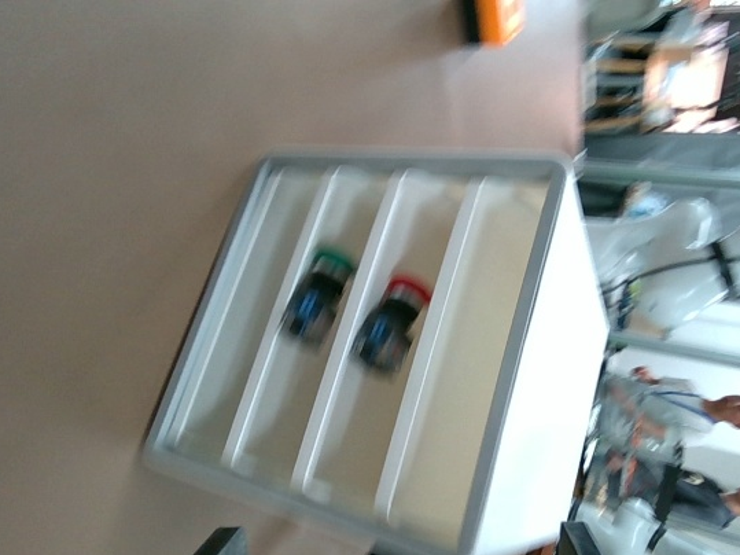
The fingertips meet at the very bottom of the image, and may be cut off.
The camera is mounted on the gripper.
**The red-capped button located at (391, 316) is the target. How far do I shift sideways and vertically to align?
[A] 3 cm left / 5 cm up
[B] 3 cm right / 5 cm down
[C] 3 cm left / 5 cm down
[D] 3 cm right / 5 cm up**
[A]

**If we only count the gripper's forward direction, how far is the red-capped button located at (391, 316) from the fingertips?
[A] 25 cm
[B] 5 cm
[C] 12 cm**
[A]

